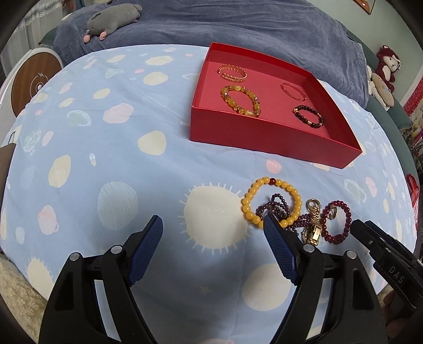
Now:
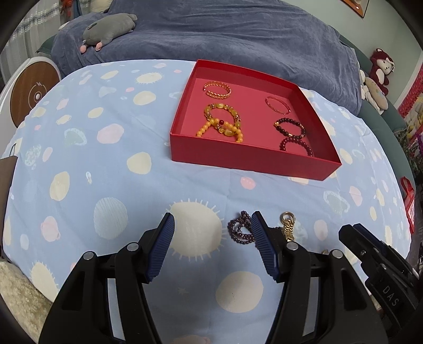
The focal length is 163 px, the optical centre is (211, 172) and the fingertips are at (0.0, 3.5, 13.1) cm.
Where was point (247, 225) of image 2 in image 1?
[277, 212]
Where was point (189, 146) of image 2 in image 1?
[212, 122]
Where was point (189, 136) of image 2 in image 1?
[214, 110]
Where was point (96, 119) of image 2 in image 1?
[102, 99]
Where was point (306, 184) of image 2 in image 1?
[327, 170]
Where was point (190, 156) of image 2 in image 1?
[211, 134]
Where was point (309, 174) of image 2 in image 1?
[330, 161]
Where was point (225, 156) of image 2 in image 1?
[249, 136]
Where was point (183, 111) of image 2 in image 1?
[201, 88]
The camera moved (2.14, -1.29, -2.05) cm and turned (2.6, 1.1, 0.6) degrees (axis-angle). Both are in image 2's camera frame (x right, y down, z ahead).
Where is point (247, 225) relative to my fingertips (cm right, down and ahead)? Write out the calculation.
Match in image 1: (277, 212)
Lens distortion: small
Without the rotation = (277, 212) rotated by (-2.6, -1.1, -0.6) degrees = (275, 219)
Disparity in x = 275 - 247 = 28 px
Pixels from centre = 275 - 211 = 64 px
Depth = (focal length * move right - pixels from centre * move ahead) / disparity = (163 * 2.14 - 64 * (-2.05)) / 28 = (348.82 - (-131.2)) / 28 = 480.02 / 28 = 17.1 cm
Right of the camera ≈ 4.0 cm
Down from the camera ≈ 5.9 cm
From the fingertips = (right, down, depth) - fingertips = (4.0, 5.9, 17.1) - (0.0, 3.5, 13.1) = (4.0, 2.4, 4.0) cm
Would closing now pinch that exact spot? no
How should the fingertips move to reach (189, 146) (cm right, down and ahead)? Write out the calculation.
Match in image 1: (212, 122)
Lens distortion: small
Without the rotation = (212, 122) rotated by (-2.6, -1.1, -0.6) degrees = (208, 130)
Disparity in x = 208 - 189 = 19 px
Pixels from centre = 208 - 211 = -3 px
Depth = (focal length * move right - pixels from centre * move ahead) / disparity = (163 * 2.14 - (-3) * (-2.05)) / 19 = (348.82 - 6.15) / 19 = 342.67 / 19 = 18.0 cm
Right of the camera = (x - centre x) * depth / focal length = (189 - 211) * 18.0 / 163 = -2.4 cm
Down from the camera = (y - centre y) * depth / focal length = (146 - 172) * 18.0 / 163 = -2.9 cm
From the fingertips = (right, down, depth) - fingertips = (-2.4, -2.9, 18.0) - (0.0, 3.5, 13.1) = (-2.4, -6.4, 4.9) cm
Would closing now pinch that exact spot? no
